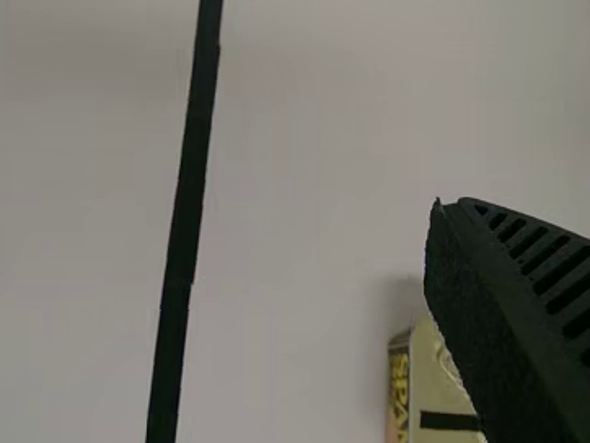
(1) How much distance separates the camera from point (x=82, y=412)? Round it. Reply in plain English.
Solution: The camera is 39cm from point (x=82, y=412).
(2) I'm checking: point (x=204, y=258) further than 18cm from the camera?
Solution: Yes
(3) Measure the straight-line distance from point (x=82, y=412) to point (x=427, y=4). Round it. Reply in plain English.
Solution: Somewhere around 39cm.
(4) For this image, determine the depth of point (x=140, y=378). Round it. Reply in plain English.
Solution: Maybe 40cm.
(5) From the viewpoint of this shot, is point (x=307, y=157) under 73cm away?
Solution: Yes
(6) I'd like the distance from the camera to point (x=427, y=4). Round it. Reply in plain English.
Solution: About 51cm from the camera.
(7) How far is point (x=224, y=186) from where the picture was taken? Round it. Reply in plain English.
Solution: It's 44cm away.
